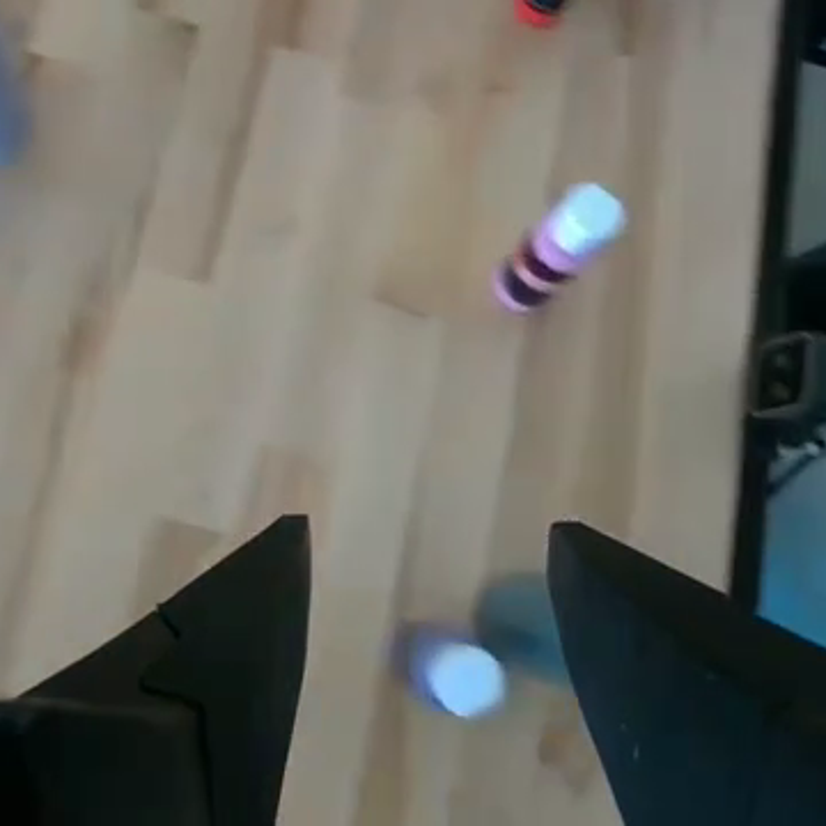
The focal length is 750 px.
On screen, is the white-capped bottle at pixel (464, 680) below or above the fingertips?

Below

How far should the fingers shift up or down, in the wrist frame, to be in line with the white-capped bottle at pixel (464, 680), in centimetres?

Down by 14.0 cm

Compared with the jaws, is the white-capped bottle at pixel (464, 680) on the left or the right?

Right

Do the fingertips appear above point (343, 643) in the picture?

Yes

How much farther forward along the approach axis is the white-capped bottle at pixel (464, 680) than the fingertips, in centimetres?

Around 14.3 cm

